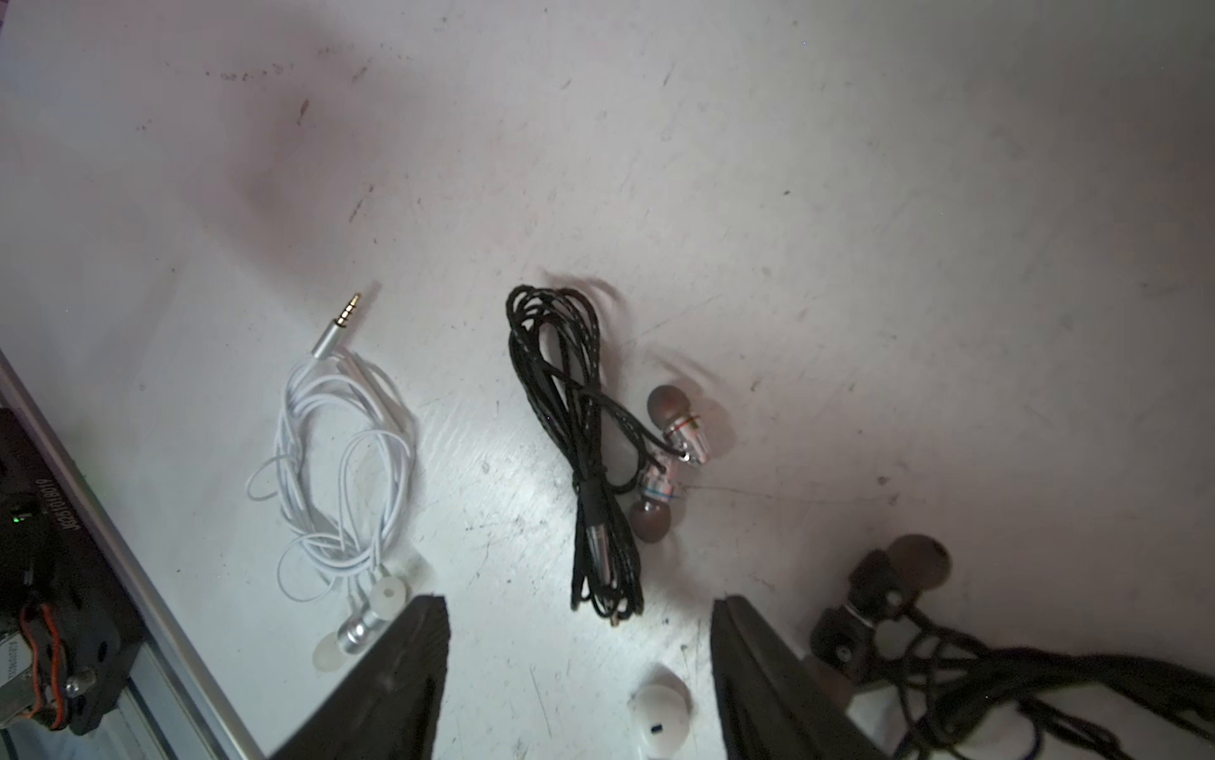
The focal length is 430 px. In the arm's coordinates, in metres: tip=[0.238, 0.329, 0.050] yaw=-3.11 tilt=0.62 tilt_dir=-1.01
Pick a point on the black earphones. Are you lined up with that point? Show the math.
Black earphones: pixel (586, 428)
Where the gripper would land if it went straight down: (623, 574)
Gap right in the image ≈ -0.012 m
Gap up in the image ≈ 0.039 m
Image right, in the arm's axes = (cos(yaw), sin(yaw)) = (cos(-3.11), sin(-3.11)) = (-1.000, -0.032)
Image up, in the arm's axes = (-sin(yaw), cos(yaw)) = (0.032, -1.000)
Move = gap right × image right + gap up × image up = -0.012 × (-1.000, -0.032) + 0.039 × (0.032, -1.000) = (0.013, -0.039) m
Target = tip + move = (0.238, 0.329) + (0.013, -0.039) = (0.251, 0.290) m
Distance to move = √(0.013² + (-0.039)²) = 0.041 m
Lined up (within 0.02 m)? 0.041 ≥ 0.02, so no
